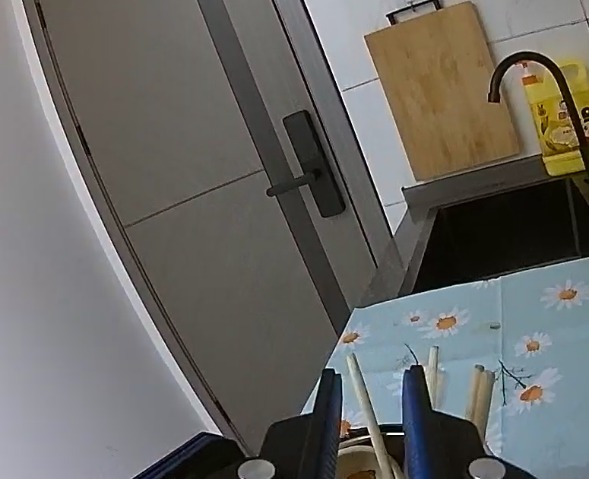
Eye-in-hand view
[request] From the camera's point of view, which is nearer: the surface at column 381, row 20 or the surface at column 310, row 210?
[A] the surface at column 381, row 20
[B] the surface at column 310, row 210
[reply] A
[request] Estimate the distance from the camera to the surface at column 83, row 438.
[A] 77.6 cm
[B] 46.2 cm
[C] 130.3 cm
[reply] C
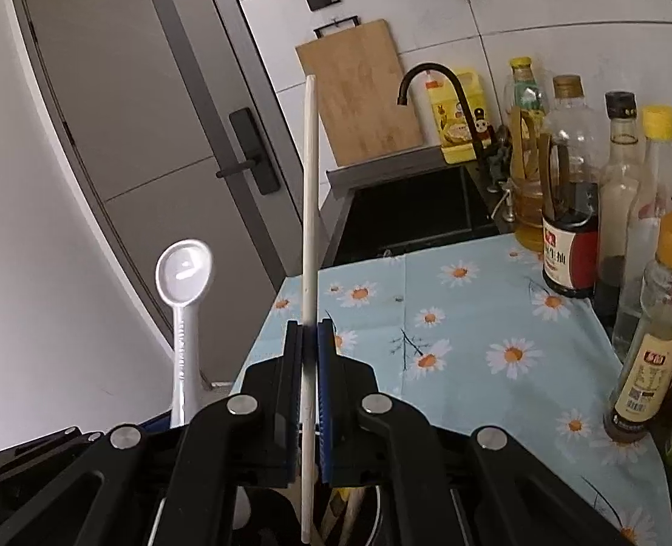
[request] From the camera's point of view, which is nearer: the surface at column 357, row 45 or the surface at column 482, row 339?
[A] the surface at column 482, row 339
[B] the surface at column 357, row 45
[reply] A
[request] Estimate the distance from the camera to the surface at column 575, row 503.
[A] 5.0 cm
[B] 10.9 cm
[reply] A
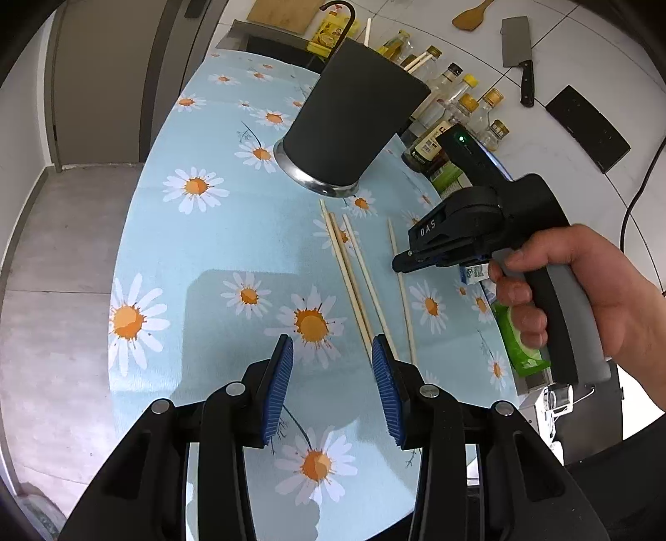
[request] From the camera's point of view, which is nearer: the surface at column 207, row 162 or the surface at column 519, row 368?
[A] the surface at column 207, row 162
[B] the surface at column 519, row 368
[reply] A
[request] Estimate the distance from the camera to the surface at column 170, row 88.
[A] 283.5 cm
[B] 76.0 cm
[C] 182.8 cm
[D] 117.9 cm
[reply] B
